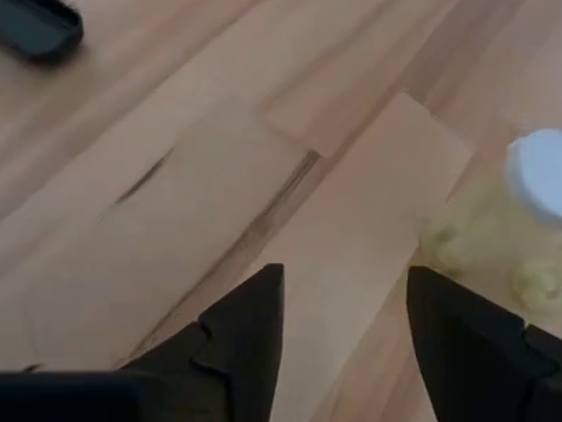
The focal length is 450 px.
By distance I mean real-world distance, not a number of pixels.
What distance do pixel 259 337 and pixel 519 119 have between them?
0.177 meters

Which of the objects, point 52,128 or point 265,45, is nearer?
point 52,128

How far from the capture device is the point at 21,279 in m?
0.137

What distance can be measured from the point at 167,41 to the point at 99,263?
0.297 feet

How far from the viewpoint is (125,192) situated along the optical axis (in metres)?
0.153

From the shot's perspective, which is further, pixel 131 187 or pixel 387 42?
pixel 387 42

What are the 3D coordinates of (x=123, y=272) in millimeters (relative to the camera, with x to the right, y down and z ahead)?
(-49, 19, 144)

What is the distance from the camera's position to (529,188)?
10.9cm

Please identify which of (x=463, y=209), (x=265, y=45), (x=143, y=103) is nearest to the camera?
(x=463, y=209)

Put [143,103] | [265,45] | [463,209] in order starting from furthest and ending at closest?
[265,45] > [143,103] > [463,209]

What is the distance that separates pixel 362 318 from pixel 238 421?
0.303 ft

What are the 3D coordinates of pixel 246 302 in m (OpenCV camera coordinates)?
(-0.006, 0.017, 0.083)

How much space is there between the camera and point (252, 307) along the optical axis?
0.265 ft

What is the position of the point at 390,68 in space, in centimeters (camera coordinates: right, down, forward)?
(4.8, -6.2, 19.5)

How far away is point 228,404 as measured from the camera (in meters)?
0.061

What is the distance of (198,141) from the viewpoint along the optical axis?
165 millimetres

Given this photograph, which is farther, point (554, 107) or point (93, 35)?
point (554, 107)

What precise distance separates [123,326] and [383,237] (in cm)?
9.2

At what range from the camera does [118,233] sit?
0.485 feet

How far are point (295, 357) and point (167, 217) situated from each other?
6.2cm

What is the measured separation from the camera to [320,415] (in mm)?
138

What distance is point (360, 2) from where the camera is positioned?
20.7 centimetres

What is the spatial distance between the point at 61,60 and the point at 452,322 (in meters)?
0.159
